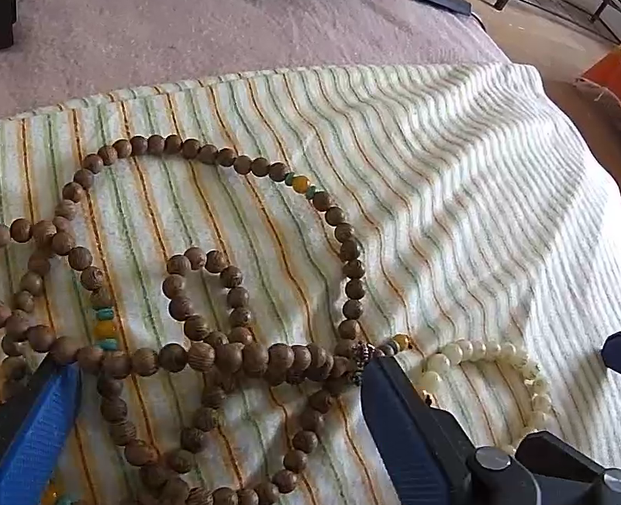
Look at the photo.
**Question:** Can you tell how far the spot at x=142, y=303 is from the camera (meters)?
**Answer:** 0.126

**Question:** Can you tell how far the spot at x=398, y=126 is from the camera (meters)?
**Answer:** 0.212

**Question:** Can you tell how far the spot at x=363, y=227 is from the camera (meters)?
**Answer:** 0.169

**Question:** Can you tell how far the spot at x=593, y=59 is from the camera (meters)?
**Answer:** 1.736

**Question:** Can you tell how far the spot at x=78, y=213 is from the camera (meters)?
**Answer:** 0.131

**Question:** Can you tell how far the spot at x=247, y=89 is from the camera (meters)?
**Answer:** 0.187

